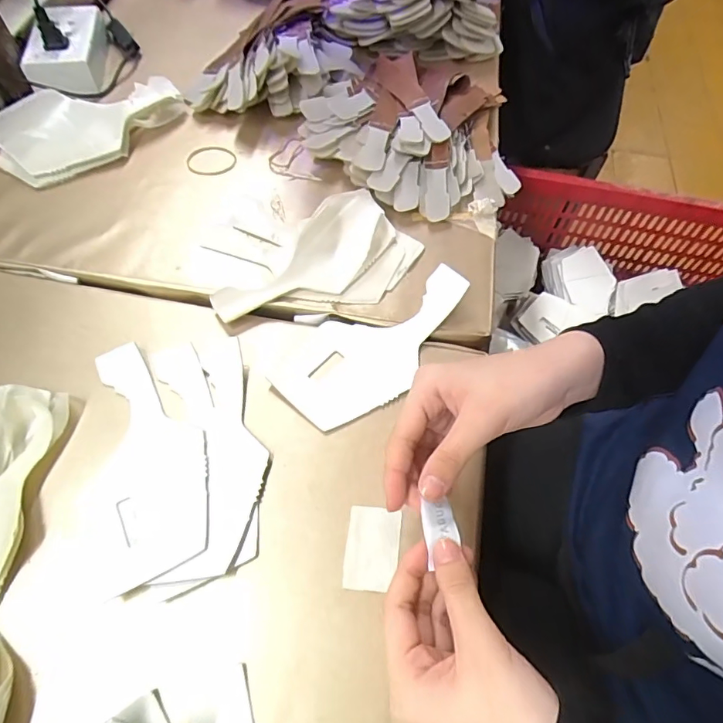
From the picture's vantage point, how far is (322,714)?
0.954 ft

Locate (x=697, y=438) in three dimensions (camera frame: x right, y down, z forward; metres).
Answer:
(0.201, 0.046, 0.288)

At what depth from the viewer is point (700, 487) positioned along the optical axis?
0.274 meters

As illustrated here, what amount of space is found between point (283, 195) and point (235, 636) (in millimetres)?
388

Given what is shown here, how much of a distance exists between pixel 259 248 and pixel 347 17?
1.124 feet

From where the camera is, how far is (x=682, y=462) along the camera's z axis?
29.2 centimetres

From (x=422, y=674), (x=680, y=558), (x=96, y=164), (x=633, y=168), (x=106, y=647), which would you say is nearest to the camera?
(x=422, y=674)

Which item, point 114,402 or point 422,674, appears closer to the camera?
point 422,674

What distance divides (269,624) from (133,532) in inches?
4.36

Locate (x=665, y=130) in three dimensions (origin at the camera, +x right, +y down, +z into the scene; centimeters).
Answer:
(106.7, -81.2, 168.6)

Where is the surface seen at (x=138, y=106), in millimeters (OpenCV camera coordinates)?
(-238, -272, 514)

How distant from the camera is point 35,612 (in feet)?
1.026

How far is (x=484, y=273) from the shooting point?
1.494 feet

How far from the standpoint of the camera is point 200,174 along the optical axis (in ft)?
1.624

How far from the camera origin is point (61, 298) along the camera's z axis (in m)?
0.425

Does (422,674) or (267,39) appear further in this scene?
(267,39)

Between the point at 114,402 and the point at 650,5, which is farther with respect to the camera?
the point at 650,5

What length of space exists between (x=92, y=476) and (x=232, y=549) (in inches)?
4.76

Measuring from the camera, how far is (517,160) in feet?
3.099

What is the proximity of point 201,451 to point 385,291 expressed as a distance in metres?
0.207

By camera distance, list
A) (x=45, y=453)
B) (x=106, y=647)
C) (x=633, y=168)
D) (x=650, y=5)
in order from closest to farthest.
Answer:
(x=106, y=647), (x=45, y=453), (x=650, y=5), (x=633, y=168)

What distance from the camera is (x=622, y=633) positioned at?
31.7cm

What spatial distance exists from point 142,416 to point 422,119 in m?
0.385
